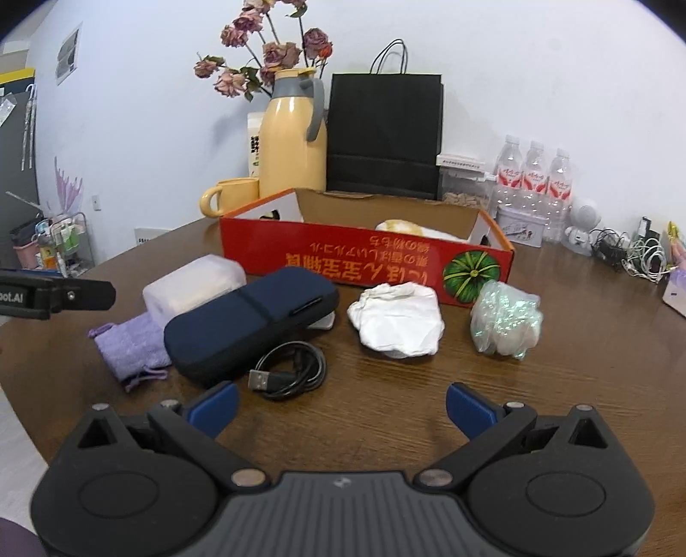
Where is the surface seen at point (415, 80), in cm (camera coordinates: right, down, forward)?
(14.8, -46.8, 51.8)

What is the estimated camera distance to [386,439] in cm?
18.0

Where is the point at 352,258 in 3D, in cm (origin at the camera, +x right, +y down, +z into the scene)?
(0.9, -5.3, 32.7)

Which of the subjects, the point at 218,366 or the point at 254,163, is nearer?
the point at 218,366

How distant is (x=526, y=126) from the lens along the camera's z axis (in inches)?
22.05

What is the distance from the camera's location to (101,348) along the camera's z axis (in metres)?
0.22

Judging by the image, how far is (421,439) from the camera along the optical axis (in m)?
0.18

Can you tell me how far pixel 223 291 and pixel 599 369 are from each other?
36.8 cm

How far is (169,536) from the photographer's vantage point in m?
0.04

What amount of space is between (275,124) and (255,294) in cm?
45.1

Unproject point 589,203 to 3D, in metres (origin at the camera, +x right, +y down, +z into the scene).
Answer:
(0.556, -0.240, 0.532)

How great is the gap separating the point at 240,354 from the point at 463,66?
771 mm

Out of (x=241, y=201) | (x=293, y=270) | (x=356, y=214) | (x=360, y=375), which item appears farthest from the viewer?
(x=241, y=201)

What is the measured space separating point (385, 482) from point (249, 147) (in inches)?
29.44

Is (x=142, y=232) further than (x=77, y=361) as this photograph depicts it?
Yes

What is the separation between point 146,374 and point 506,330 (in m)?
0.28

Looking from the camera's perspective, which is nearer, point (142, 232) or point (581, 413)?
point (581, 413)

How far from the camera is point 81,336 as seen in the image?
0.24 metres

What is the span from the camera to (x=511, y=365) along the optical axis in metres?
0.24

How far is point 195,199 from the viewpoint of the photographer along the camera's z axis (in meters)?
0.99

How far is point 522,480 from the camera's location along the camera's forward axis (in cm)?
5.0

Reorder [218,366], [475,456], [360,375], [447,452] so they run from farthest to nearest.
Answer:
1. [360,375]
2. [218,366]
3. [447,452]
4. [475,456]

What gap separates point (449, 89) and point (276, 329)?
708 millimetres
